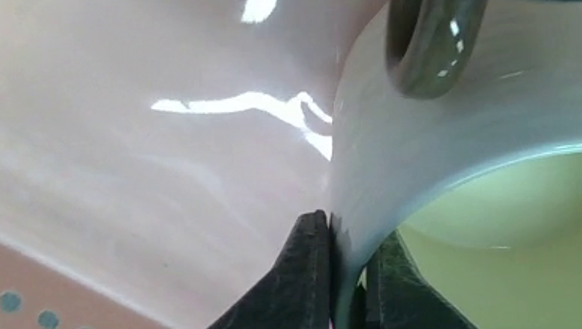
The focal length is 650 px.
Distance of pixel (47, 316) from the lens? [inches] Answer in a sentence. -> Pixel (47, 316) lies at roughly 9.7 inches from the camera.
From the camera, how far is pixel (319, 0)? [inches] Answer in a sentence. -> From where the picture was taken, pixel (319, 0) is about 7.0 inches away.
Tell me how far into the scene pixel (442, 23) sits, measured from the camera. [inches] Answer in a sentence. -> The distance between the lens and pixel (442, 23) is 3.9 inches.
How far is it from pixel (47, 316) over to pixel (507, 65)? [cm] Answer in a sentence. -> The distance separating pixel (47, 316) and pixel (507, 65) is roughly 20.0 centimeters.
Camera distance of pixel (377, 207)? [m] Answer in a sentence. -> The depth of pixel (377, 207) is 0.109 meters.
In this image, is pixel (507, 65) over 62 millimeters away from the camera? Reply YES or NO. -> YES
